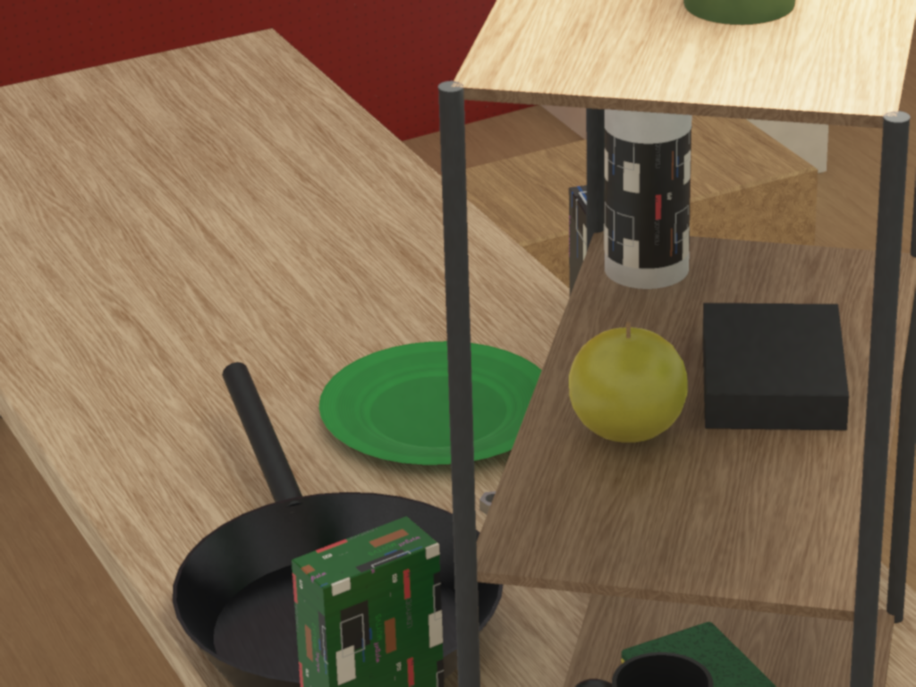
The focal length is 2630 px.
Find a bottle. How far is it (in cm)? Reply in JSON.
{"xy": [647, 198], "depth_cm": 170.9}
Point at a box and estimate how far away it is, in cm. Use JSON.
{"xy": [774, 367], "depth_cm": 160.1}
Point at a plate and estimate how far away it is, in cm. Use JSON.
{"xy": [413, 402], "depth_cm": 220.0}
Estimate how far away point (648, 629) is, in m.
1.91
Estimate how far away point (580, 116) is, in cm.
451.2
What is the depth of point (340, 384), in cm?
221.1
